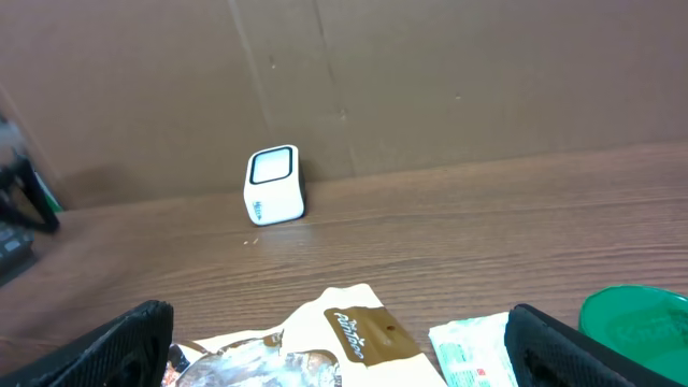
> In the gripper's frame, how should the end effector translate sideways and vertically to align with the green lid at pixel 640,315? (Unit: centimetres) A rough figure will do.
Go 16 centimetres right and 7 centimetres down.
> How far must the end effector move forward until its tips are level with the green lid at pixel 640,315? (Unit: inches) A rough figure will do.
3 inches in the pointing direction.
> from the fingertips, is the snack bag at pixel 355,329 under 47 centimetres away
yes
